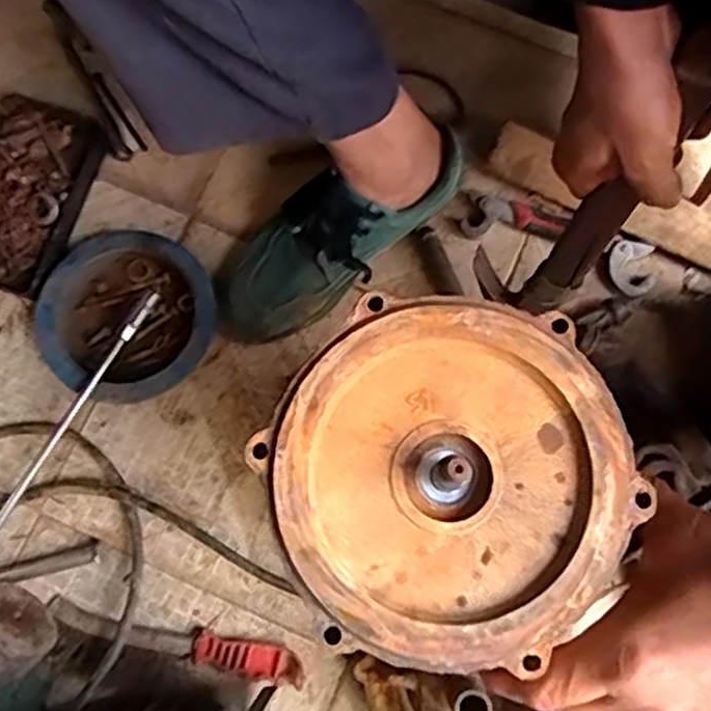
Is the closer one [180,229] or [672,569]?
[672,569]

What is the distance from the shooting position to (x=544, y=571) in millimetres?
296

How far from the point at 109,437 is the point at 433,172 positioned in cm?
37.0

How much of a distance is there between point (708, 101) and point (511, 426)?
0.237 meters

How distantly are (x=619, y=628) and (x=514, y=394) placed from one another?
10.1cm

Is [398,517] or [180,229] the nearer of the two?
[398,517]

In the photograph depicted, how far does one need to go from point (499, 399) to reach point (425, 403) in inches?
1.24

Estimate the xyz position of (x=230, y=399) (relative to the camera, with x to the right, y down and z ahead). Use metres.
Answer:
(-0.114, 0.040, 0.684)

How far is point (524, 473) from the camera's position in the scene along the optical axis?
1.007ft

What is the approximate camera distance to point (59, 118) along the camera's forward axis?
73.0 cm

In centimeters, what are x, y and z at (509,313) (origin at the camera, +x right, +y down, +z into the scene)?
(6.5, -1.8, 31.5)

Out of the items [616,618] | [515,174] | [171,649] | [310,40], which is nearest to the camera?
[616,618]

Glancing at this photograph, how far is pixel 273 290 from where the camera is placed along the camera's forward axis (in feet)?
2.138

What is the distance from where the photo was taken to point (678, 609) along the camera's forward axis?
0.282 m

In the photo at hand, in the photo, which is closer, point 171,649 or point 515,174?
point 171,649

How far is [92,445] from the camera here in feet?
2.208

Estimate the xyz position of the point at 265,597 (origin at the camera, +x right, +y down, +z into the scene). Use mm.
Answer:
(-78, 210, 644)

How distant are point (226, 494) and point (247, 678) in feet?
0.507

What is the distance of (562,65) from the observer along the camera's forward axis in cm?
76.0

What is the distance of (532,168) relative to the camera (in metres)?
0.699

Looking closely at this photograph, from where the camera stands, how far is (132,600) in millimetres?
629

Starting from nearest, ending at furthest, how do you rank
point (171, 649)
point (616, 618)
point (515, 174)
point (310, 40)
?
point (616, 618) < point (310, 40) < point (171, 649) < point (515, 174)

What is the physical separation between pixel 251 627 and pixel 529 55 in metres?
0.616
